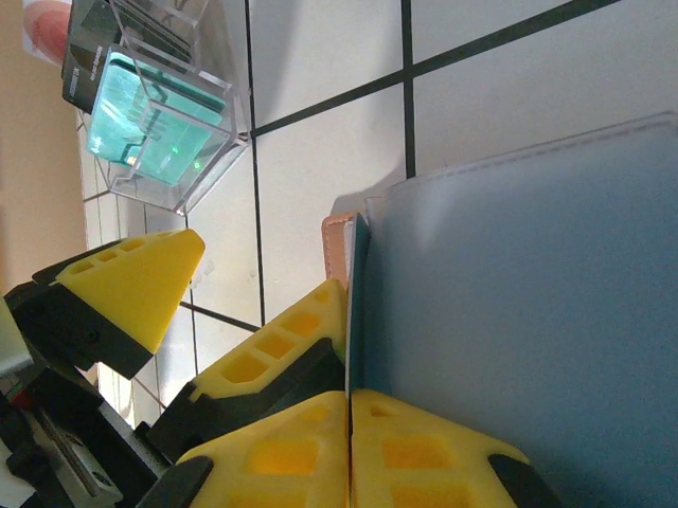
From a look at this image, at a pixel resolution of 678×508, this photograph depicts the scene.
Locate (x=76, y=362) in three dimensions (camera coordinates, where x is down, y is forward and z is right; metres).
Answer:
(0.045, 0.181, -0.114)

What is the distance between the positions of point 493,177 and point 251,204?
13.7 cm

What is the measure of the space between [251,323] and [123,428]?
0.090 m

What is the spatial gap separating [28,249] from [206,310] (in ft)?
1.669

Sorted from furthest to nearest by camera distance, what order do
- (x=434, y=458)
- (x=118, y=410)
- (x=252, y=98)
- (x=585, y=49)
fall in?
(x=118, y=410) > (x=252, y=98) > (x=585, y=49) > (x=434, y=458)

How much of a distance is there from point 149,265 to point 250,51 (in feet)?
0.374

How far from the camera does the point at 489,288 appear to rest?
0.104 metres

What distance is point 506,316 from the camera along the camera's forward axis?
101mm

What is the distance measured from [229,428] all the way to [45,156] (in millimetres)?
694

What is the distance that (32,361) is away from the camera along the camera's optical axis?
0.451 feet

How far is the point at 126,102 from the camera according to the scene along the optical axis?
0.683 ft

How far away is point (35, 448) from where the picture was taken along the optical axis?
0.115 m

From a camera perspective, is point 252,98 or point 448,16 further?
point 252,98

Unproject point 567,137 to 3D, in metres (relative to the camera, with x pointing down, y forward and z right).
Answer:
(-0.028, 0.095, 0.053)

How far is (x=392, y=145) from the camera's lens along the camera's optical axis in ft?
0.449

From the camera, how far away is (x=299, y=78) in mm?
174

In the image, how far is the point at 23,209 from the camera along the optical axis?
60.9 centimetres

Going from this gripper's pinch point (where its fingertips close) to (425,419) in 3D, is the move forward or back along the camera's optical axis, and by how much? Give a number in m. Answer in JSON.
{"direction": "back", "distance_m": 0.019}

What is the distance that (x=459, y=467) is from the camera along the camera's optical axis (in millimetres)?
60

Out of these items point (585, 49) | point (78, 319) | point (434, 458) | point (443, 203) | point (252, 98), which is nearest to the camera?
point (434, 458)

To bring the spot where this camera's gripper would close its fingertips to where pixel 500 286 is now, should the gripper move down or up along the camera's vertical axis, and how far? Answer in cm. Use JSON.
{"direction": "up", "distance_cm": 2.8}

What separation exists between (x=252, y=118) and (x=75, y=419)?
0.148m

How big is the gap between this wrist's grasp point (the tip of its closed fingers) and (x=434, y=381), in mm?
35

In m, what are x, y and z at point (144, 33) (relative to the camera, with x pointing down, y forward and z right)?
(-0.105, 0.193, -0.091)

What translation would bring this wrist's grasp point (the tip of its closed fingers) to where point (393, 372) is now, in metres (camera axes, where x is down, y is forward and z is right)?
(0.001, 0.036, 0.015)

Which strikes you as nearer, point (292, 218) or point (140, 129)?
point (292, 218)
